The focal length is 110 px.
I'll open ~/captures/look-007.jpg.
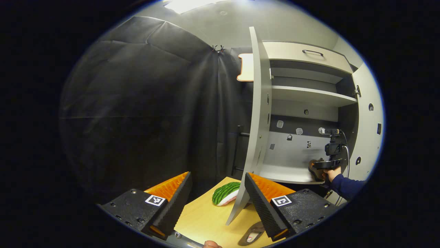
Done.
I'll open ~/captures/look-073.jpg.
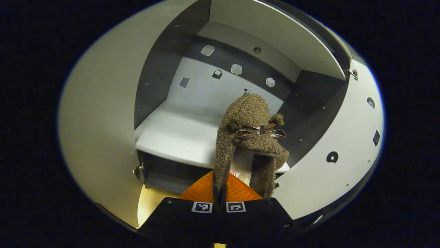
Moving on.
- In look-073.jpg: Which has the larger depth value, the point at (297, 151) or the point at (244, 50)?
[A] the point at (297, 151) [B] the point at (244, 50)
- A
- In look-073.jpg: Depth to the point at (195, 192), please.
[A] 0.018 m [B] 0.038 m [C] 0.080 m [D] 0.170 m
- C
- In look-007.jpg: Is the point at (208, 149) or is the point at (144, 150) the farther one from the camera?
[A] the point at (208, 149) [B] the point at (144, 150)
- A
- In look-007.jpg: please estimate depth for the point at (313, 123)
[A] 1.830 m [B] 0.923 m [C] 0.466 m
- C
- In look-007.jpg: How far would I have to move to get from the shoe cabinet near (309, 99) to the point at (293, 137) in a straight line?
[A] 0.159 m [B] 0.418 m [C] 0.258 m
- C
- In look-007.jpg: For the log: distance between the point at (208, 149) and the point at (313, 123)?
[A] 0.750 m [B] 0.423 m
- A
